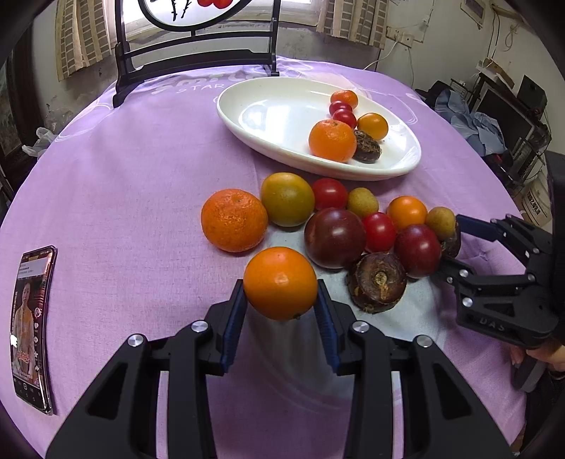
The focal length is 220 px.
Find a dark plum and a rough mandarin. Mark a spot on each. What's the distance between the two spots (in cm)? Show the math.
Dark plum: pixel (334, 237), depth ≈ 12.4 cm
Rough mandarin: pixel (234, 220), depth ≈ 12.4 cm
Difference in the image plane ≈ 5.9 cm
Depth difference = 12.4 - 12.4 = 0.0 cm
Total distance = √(difference in the image plane² + depth difference²) = √(5.9² + 0.0²) = 5.9 cm
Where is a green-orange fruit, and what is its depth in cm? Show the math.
Position in the image: (287, 198)
Edges: (277, 172), (299, 225)
Size in pixels = √((299 - 277)² + (225 - 172)²) = 57 px
Real size ≈ 4.0 cm
Distance = focal length × real size / size in pixels = 220 × 4.0 / 57 = 15.4 cm
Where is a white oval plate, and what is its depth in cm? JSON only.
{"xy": [268, 148], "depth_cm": 16.0}
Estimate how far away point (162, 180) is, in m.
0.177
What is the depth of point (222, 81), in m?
0.328
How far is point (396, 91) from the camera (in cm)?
40.2
